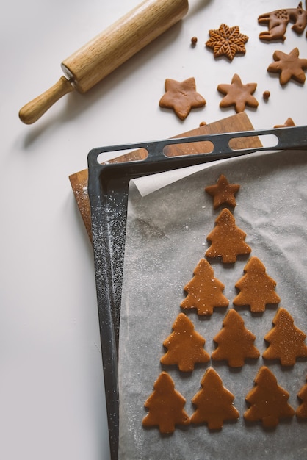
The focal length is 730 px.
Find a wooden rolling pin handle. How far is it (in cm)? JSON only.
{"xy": [45, 101], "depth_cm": 100.4}
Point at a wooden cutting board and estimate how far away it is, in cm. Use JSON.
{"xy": [173, 150], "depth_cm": 97.7}
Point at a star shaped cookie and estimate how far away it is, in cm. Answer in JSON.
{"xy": [181, 97], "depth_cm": 102.3}
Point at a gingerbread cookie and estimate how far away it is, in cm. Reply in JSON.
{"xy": [165, 405], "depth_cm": 85.7}
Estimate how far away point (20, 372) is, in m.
0.946
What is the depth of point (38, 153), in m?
1.017
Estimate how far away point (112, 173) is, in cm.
91.8
